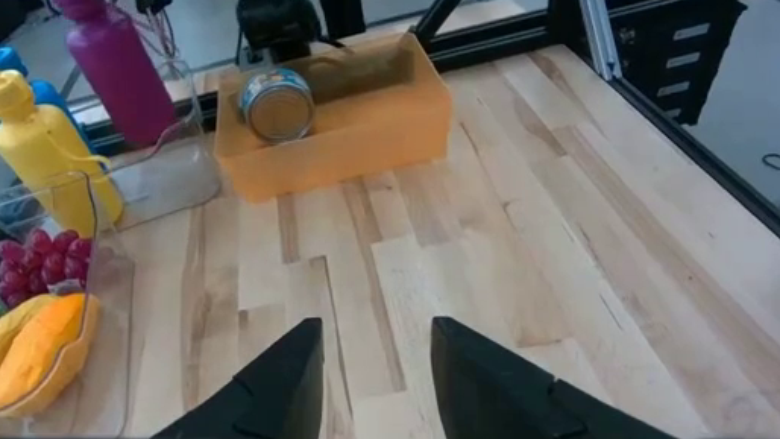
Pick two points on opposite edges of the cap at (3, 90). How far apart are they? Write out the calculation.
True size: about 4.1 cm
Endpoints: (3, 72), (3, 117)
Apparent size = 117 - 72 = 45 px
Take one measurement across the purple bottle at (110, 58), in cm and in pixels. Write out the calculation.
True size: about 6.7 cm
Endpoints: (84, 72), (141, 43)
Apparent size = sqrt((141 - 84)^2 + (72 - 43)^2) = 64 px
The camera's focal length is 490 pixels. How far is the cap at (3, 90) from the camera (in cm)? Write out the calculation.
Depth = focal length * true size / apparent size = 490 * 4.1 / 45 = 44.6 cm
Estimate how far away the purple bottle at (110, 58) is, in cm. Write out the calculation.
Depth = focal length * true size / apparent size = 490 * 6.7 / 64 = 51.3 cm
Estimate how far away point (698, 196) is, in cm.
43.4
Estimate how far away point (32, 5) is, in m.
4.33
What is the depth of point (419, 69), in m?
0.59
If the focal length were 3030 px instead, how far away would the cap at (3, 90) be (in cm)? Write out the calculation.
Depth = focal length * true size / apparent size = 3030 * 4.1 / 45 = 276.1 cm
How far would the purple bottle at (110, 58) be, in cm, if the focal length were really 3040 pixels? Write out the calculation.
Depth = focal length * true size / apparent size = 3040 * 6.7 / 64 = 318.2 cm
